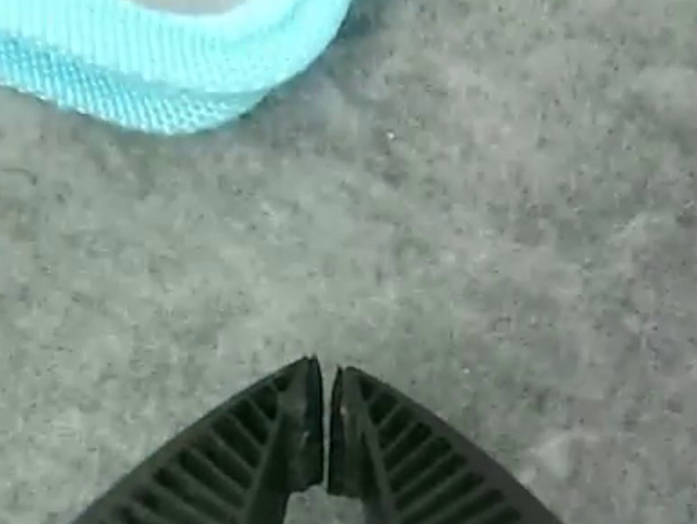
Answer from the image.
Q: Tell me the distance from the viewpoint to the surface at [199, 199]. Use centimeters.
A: The depth is 13.8 cm.
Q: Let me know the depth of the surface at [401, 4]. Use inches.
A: About 5.7 in.
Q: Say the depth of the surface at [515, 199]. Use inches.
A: Roughly 5.6 in from the viewpoint.
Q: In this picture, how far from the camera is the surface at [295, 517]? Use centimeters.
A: It's roughly 13.5 cm from the lens.
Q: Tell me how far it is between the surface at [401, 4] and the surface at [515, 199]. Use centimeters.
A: 4.0 cm
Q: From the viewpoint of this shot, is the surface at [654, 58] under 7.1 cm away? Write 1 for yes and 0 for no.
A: 0
